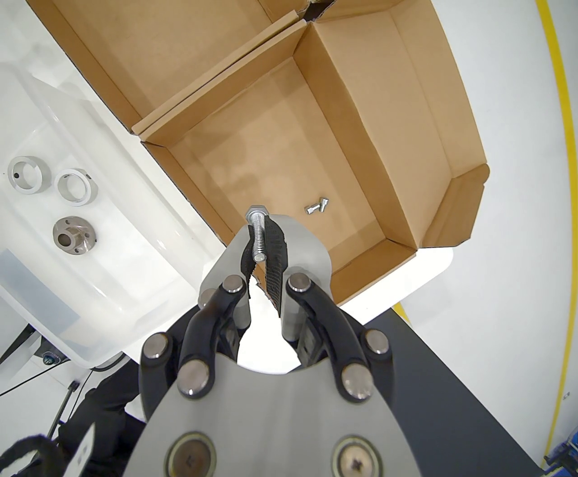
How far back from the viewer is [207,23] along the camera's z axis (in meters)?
0.249

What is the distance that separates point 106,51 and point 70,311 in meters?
0.383

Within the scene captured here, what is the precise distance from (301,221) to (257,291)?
139 mm

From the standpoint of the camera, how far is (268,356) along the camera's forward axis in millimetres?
410

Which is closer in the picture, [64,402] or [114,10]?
[114,10]

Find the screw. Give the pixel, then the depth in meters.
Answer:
[317, 206], 0.328 meters

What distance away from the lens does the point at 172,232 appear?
0.319 meters

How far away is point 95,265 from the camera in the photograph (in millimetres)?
320

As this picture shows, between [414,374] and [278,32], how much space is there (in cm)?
108.5

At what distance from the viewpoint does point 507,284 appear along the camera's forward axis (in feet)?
4.593

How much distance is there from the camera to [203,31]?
0.251 meters

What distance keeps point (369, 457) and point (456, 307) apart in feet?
6.240

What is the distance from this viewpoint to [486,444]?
1.728 ft

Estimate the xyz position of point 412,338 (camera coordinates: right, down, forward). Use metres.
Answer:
(0.582, 0.473, 0.906)

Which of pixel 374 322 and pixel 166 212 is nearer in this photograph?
pixel 166 212

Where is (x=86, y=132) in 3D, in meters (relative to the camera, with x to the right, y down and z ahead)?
(-0.246, -0.126, 0.267)

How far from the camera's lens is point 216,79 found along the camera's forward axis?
21.6 centimetres

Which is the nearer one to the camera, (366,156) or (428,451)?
(366,156)
